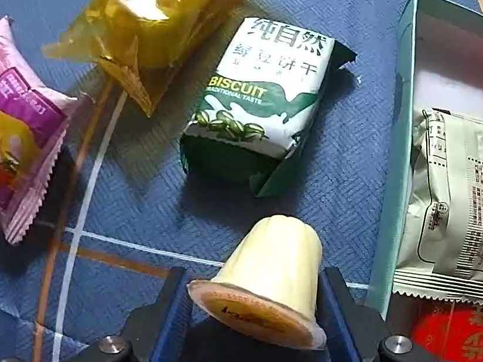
Estimate the green packet at (249, 127)'s real width, not how big it looks in the image.
A: 4.2 cm B: 6.8 cm
=> A
What's nearer the camera in this picture, the pink packet at (11, 122) or the shallow teal-rimmed box at (434, 24)?
A: the shallow teal-rimmed box B: the pink packet
=> B
camera to the green packet at (249, 127) distance pls
A: 7.5 cm B: 12.5 cm C: 20.6 cm
=> B
